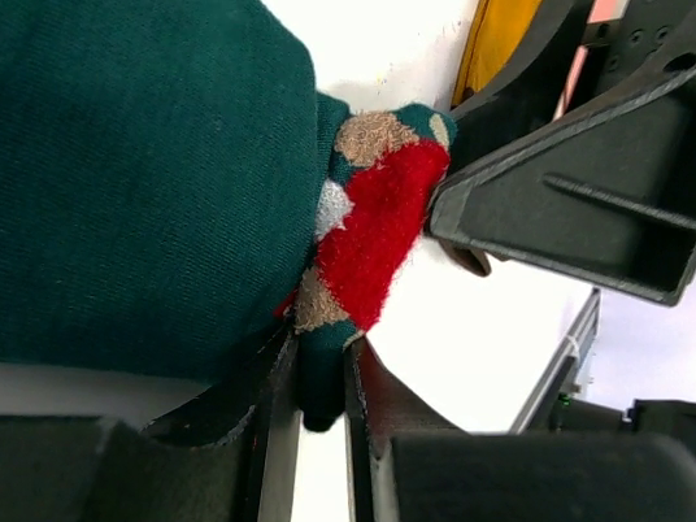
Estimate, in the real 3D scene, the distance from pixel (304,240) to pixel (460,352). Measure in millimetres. Roughly 183 mm
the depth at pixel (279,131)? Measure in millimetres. Roughly 114 mm
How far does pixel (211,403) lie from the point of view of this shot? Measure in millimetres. Roughly 86 mm
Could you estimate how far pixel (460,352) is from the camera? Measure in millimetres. Roughly 283 mm
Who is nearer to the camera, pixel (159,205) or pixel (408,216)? Pixel (159,205)
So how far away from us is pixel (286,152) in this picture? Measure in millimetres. Roughly 116 mm
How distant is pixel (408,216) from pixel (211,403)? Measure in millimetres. Roughly 70 mm
